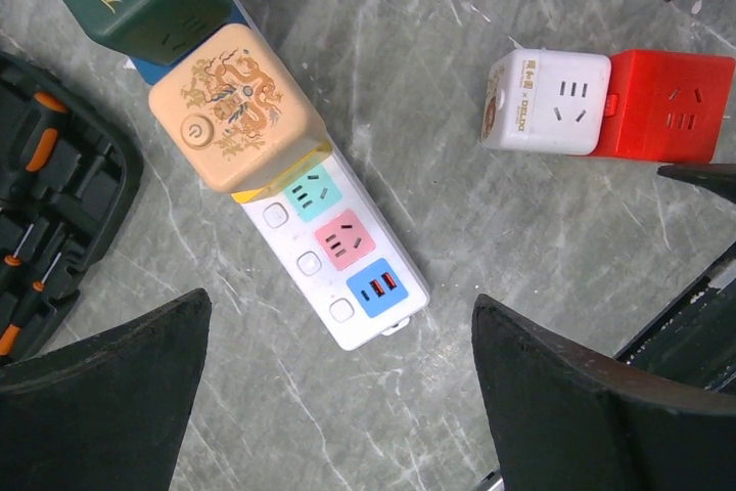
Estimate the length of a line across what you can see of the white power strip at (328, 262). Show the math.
Real size ≈ 8.0 cm
Opposite edges: (296, 283), (387, 224)
Size in the image = √((387 − 296)² + (283 − 224)²) = 108 px
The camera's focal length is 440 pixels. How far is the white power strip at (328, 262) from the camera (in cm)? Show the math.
Distance from the camera = focal length × real size ÷ size in the image = 440 × 8.0 ÷ 108 = 32.6 cm
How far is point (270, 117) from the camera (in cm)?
18.8
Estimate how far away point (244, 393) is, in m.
0.386
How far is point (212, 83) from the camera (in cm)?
18.7
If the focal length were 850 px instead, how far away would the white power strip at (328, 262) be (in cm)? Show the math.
Distance from the camera = focal length × real size ÷ size in the image = 850 × 8.0 ÷ 108 = 63.0 cm
